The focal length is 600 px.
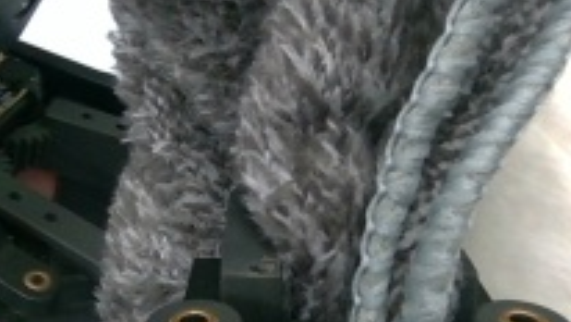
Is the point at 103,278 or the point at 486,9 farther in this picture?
the point at 103,278

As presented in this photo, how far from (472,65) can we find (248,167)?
1.27 inches

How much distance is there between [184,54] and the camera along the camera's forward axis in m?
0.092

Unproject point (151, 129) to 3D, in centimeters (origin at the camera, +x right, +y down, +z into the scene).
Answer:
(-2.2, -0.5, 9.7)

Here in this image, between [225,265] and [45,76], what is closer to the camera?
[225,265]

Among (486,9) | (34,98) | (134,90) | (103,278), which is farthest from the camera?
(34,98)

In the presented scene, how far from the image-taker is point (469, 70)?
7.4 centimetres

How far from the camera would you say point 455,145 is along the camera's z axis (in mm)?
74

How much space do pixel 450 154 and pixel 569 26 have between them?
0.020 metres

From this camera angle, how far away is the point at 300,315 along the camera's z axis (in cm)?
8.1

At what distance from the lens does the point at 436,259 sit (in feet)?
0.240

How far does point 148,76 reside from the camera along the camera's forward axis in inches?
3.74

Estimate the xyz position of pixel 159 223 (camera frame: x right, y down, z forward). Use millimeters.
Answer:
(-21, 10, 99)

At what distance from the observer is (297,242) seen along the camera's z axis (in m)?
0.081

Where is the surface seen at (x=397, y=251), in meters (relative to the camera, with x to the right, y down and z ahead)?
(0.014, 0.011, 0.074)

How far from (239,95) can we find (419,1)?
29 mm

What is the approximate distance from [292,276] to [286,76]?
0.027m

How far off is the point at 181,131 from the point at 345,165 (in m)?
0.030

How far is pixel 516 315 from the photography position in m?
0.075

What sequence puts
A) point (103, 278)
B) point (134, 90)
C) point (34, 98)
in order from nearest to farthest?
point (134, 90) → point (103, 278) → point (34, 98)

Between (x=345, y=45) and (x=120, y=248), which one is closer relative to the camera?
(x=345, y=45)

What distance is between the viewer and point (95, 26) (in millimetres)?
393
